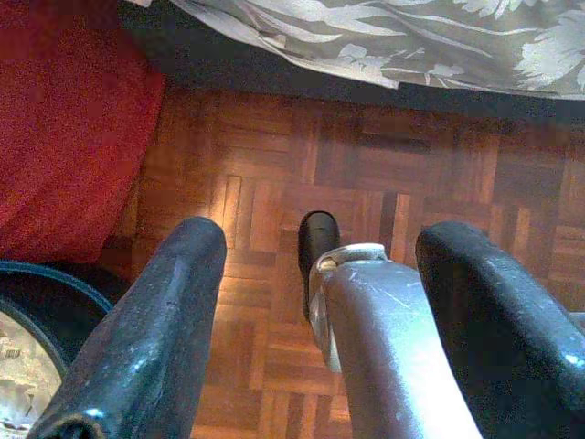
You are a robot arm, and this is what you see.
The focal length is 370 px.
From the lens, the spot at (400,374) is about 13.1 cm away.
Measured from the camera, the closer of the spot at (505,176) and the spot at (186,283) is the spot at (186,283).
Going straight from the spot at (535,395) to the spot at (505,176) covers 69.8 cm.
In camera coordinates, the spot at (535,395) has a depth of 5.8 cm.
The distance from the camera to the spot at (303,160) is 64.3 cm.
Looking through the camera, the spot at (173,27) is about 39.1 cm away.
The camera is separated from the spot at (249,202) by 64.4 cm.
